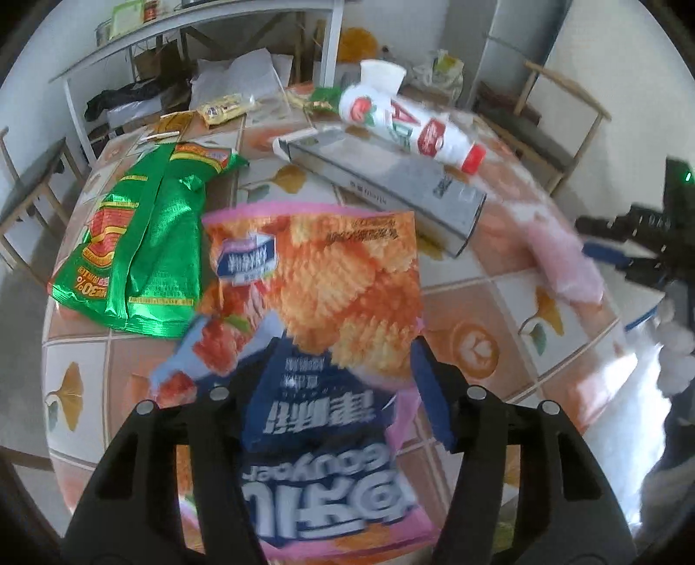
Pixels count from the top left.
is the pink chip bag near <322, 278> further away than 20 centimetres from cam nope
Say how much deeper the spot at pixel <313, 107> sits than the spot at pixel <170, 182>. 17.0 centimetres
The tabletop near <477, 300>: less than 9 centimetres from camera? nope
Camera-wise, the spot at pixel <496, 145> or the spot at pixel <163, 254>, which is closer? the spot at pixel <163, 254>
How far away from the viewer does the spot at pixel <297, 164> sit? 25.0 centimetres
